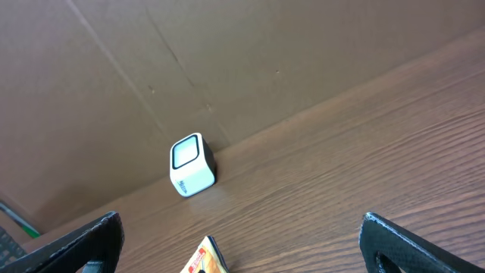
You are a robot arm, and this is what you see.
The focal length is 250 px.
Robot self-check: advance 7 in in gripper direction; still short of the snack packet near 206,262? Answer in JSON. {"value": false}
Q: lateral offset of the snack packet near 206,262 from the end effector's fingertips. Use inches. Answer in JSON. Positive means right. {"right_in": -1.5}
